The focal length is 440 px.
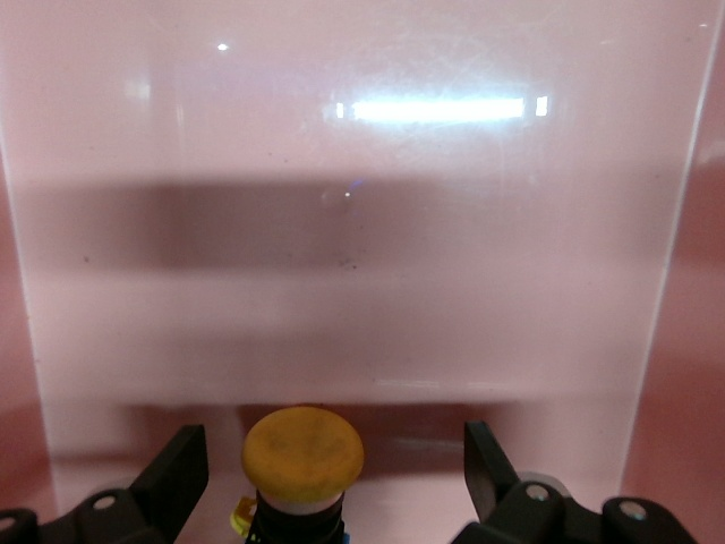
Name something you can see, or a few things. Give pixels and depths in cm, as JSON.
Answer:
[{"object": "button", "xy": [303, 459], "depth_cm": 13.8}]

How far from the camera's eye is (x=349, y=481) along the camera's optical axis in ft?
0.449

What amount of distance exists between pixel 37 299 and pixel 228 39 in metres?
0.111

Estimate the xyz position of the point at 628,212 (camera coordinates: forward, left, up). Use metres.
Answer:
(0.137, -0.083, 0.019)

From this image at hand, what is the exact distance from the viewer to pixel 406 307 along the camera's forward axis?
148 millimetres

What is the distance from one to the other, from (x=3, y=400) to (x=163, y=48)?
13.6cm

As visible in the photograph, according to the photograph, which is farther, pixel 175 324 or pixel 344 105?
pixel 175 324

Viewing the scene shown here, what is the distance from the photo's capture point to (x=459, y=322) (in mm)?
149

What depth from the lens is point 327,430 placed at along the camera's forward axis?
14.8 cm

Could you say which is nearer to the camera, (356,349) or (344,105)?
(344,105)

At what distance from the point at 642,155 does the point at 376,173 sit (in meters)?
0.081

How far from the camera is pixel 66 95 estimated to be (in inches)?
5.28

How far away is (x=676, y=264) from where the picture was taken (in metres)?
0.139

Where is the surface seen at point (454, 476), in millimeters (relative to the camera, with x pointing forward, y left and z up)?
(165, -34, -77)

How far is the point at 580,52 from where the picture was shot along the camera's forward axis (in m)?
0.126

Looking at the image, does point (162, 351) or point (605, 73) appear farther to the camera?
point (162, 351)

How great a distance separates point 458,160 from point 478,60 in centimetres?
2.9

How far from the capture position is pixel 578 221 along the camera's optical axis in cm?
13.9
